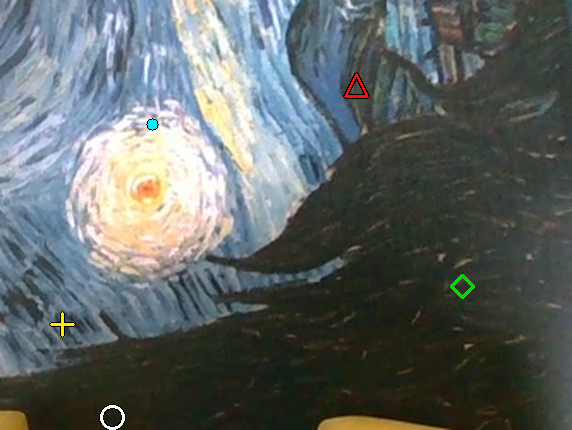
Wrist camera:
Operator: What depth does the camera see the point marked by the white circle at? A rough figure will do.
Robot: It's about 9 cm away.
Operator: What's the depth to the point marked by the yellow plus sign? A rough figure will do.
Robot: 9 cm.
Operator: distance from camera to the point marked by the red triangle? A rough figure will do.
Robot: Roughly 9 cm from the viewpoint.
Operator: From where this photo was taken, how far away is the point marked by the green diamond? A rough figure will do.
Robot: Depth: 9 cm.
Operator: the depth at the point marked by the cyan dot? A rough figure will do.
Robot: That's 9 cm.
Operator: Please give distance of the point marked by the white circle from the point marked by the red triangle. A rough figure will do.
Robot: They're about 6 cm apart.
